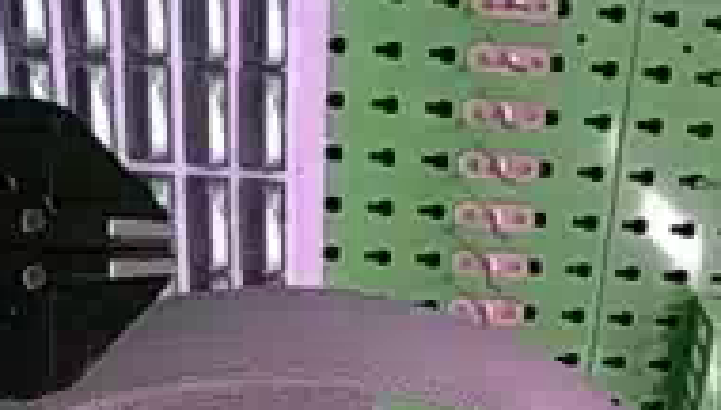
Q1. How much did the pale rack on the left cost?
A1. I can't tell the rack's price from a photo.

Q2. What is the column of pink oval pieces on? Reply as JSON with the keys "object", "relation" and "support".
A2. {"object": "column of pink oval pieces", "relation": "on", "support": "green board"}

Q3. farther from camera: the spot near (263,335) or the surface at (369,256)? Answer in JSON.
A3. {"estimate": "surface at (369,256)"}

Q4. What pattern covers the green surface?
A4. Rows of dark keyhole-shaped holes

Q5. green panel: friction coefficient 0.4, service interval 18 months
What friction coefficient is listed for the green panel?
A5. The green panel's listed friction coefficient is 0.4.

Q6. How far does the surface at (601,203) lie from the point of view of this shot, in m? Answer in JSON.
A6. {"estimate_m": 0.770}

Q7. Quick one: depth of the surface at (533,244), in m? Answer in JSON.
A7. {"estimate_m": 0.790}

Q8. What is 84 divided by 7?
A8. 12

